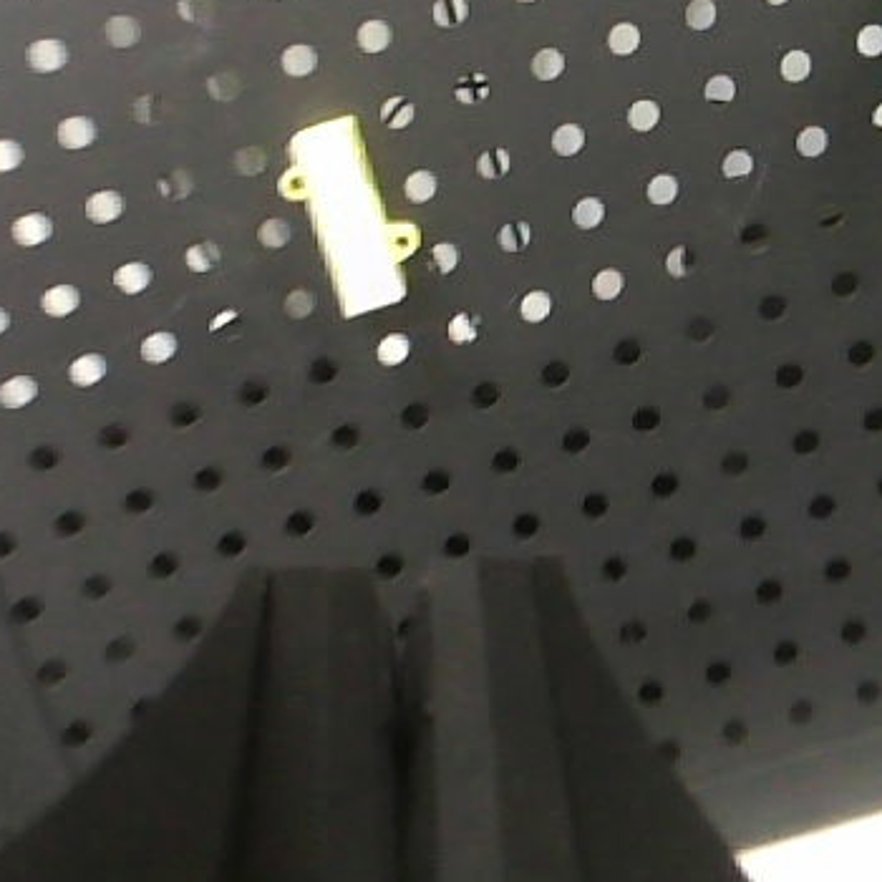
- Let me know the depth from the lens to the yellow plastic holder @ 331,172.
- 0.238 m.
